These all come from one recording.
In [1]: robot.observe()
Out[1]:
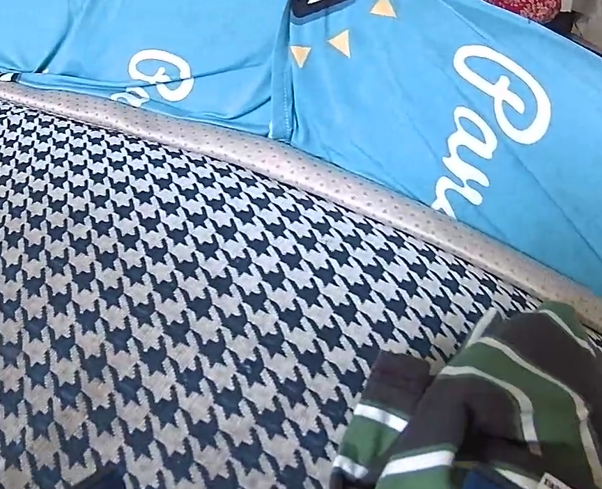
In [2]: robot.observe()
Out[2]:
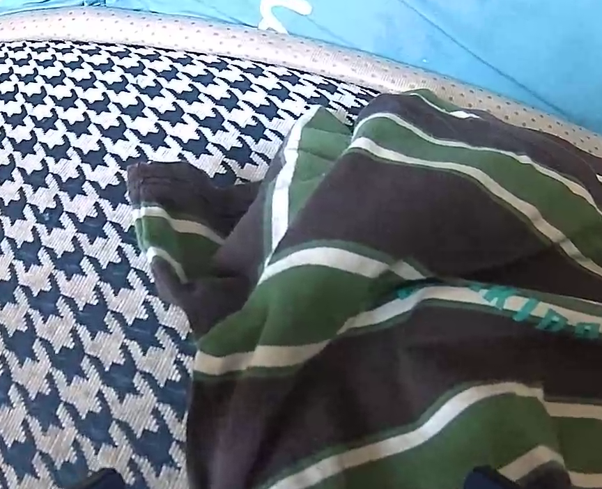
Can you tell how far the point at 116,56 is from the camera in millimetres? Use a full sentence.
From the lens, the point at 116,56 is about 336 millimeters away.
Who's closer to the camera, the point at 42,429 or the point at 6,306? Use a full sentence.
Comparing the point at 42,429 with the point at 6,306, the nearer to the camera is the point at 42,429.
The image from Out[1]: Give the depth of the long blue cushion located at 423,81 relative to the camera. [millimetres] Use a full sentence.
From where the picture was taken, the long blue cushion located at 423,81 is about 377 millimeters away.
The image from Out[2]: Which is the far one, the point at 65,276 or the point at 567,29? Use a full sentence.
Between the point at 65,276 and the point at 567,29, the greater distance from the camera belongs to the point at 567,29.
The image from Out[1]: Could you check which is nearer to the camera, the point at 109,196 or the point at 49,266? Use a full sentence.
Of the two, the point at 109,196 and the point at 49,266, the one nearest the camera is the point at 49,266.
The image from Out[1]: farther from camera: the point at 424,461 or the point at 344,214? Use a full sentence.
Between the point at 424,461 and the point at 344,214, the one lying at greater depth is the point at 344,214.
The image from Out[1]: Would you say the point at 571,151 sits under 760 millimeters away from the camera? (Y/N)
Y.
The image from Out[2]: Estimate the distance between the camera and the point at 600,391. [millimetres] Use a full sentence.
In camera coordinates, the point at 600,391 has a depth of 190 millimeters.
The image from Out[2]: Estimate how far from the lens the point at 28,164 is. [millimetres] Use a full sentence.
The distance between the lens and the point at 28,164 is 258 millimeters.
